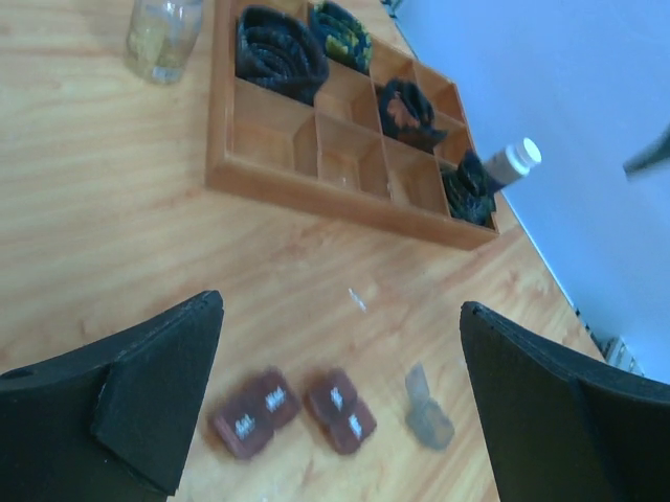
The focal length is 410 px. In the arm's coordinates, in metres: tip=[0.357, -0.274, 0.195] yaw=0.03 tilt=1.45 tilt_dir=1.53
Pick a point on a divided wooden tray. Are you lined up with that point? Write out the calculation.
Divided wooden tray: at (354, 173)
Going straight down, the gripper lands at: (199, 396)
Gap right in the picture: about 0.119 m
Gap up in the picture: about 0.260 m
Picture right, in the arm's axes = (cos(yaw), sin(yaw)) = (cos(0.03), sin(0.03)) = (1.000, 0.030)
Picture up, in the arm's axes = (-sin(yaw), cos(yaw)) = (-0.030, 1.000)
Move = gap right * picture right + gap up * picture up = 0.119 * (1.000, 0.030) + 0.260 * (-0.030, 1.000) = (0.111, 0.264) m
Target = tip + move = (0.357, -0.274) + (0.111, 0.264) = (0.468, -0.010) m
Length of the move = sqrt(0.111^2 + 0.264^2) = 0.286 m
Lined up (within 0.02 m)? 0.286 >= 0.02, so no
